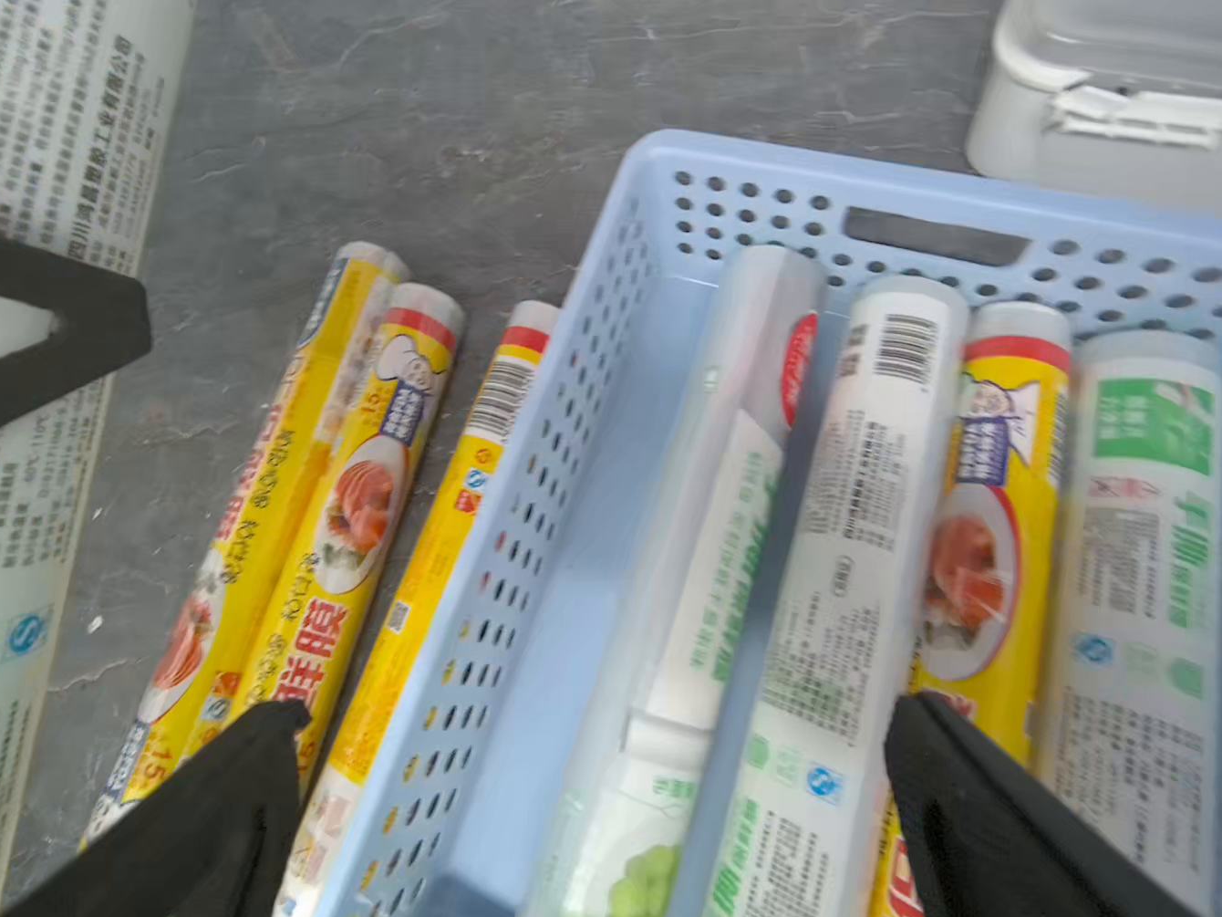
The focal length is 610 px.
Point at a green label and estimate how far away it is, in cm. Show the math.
Pixel: (1152, 413)
Endpoints: (1150, 460), (1163, 380)
Size in the image = sqrt((1163 - 1150)^2 + (460 - 380)^2) = 81 px
Actual size: about 3.0 cm
Depth = focal length * actual size / size in the image = 610 * 3.0 / 81 = 22.6 cm
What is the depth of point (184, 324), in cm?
39.3
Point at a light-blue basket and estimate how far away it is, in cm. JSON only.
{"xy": [1115, 243], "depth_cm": 22.3}
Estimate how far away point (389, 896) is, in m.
0.209
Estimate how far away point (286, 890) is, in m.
0.223
